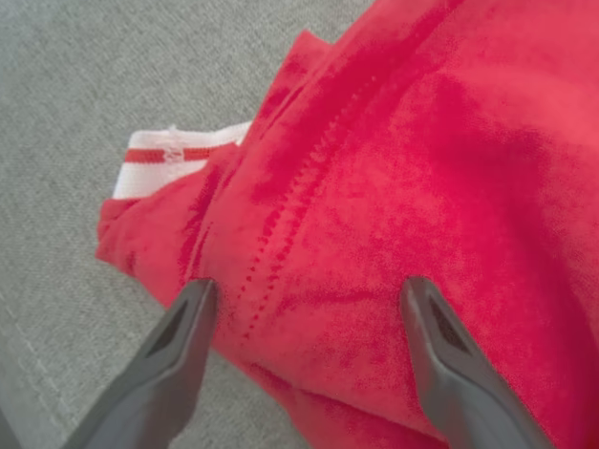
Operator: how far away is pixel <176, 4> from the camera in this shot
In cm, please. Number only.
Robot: 16.2
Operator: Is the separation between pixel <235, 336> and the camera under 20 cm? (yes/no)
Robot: yes
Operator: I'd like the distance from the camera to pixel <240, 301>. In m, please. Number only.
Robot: 0.114
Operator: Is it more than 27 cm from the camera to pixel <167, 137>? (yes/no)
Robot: no
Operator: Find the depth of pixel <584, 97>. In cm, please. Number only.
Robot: 11.6
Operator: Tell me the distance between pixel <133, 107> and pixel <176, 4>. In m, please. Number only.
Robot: 0.039
